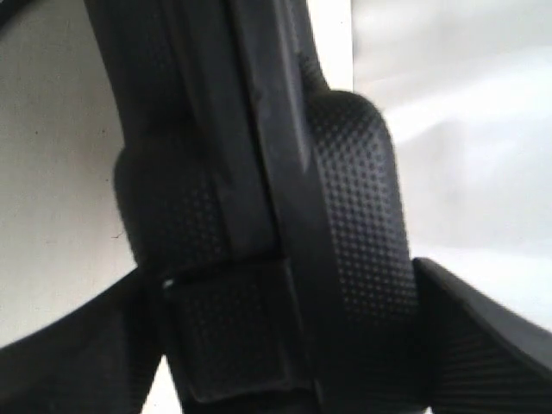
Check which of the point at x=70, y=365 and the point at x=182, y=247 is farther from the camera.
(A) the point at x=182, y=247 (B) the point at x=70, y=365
(A) the point at x=182, y=247

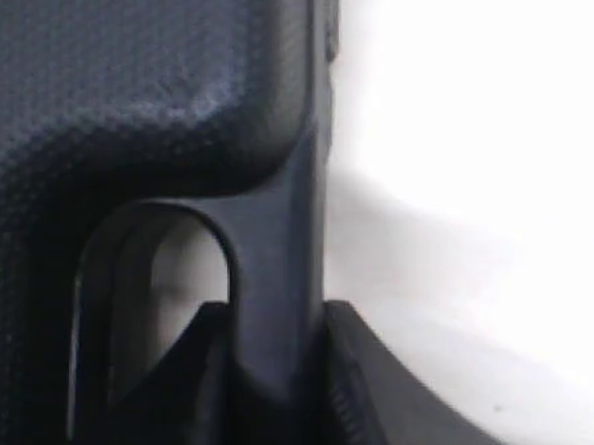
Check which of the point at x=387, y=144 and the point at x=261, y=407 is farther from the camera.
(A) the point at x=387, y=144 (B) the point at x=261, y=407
(A) the point at x=387, y=144

